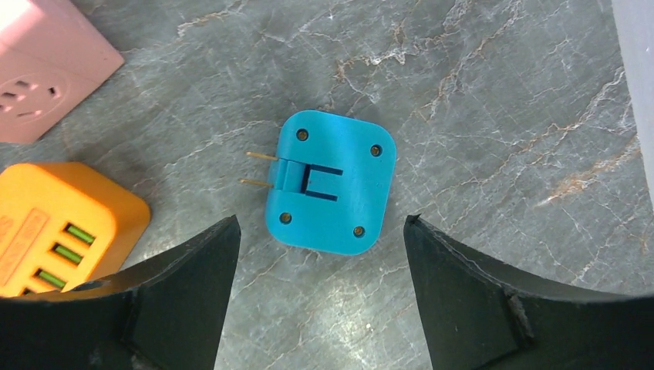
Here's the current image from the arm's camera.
What's the approach distance from the fingertips to the small blue plug adapter? Use a full sentence.
Answer: Projected onto the approach axis, the distance from the fingertips to the small blue plug adapter comes to 0.8in.
Is the orange socket strip leftwards compared to the claw?
Answer: Yes
Is the pointing axis of your fingers within 2in of the pink triangular socket block?
Answer: No
How far ahead of your fingertips is the pink triangular socket block, counting only the way the gripper faces? Use a full sentence.
Answer: For the fingertips to be even with the pink triangular socket block, the arm must advance 1.3in.
